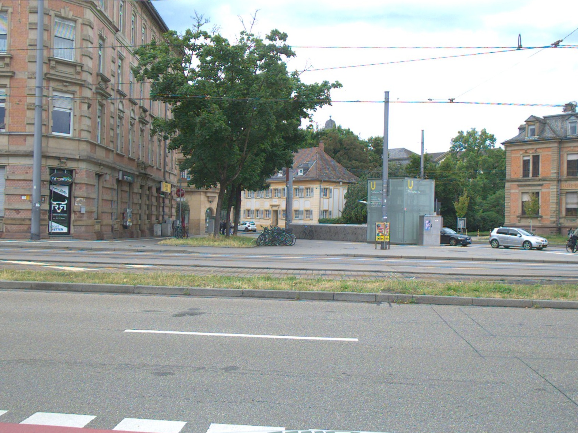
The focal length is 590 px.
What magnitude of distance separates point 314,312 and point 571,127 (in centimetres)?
6757

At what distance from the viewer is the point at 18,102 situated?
28270mm

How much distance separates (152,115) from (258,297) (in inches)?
1398

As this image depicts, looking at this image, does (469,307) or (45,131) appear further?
(45,131)

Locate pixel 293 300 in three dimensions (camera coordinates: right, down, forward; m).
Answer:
(0.08, 1.36, 10.04)

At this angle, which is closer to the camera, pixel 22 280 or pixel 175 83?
pixel 22 280

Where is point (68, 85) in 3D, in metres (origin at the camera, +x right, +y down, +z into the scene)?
(-10.94, -6.18, 29.10)

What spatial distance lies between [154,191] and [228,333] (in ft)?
128

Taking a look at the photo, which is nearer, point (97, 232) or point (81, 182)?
point (81, 182)

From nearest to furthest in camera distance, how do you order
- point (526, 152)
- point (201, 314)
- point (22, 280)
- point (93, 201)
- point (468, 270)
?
point (201, 314) < point (22, 280) < point (468, 270) < point (93, 201) < point (526, 152)

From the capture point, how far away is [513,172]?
232ft

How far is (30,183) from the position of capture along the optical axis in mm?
28301

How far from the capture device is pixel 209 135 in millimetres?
28367

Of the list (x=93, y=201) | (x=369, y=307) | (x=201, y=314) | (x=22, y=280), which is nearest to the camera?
(x=201, y=314)

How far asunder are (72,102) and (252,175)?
12292mm

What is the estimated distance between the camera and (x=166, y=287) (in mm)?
10586

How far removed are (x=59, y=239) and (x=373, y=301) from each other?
74.8 feet

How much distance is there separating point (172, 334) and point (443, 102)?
1595cm

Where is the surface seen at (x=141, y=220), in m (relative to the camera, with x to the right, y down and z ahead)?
(-10.16, 0.30, 40.43)

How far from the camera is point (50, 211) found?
28.9 metres

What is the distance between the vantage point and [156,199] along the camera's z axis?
1796 inches

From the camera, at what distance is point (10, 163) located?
28263mm

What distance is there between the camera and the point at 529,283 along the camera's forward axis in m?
13.8
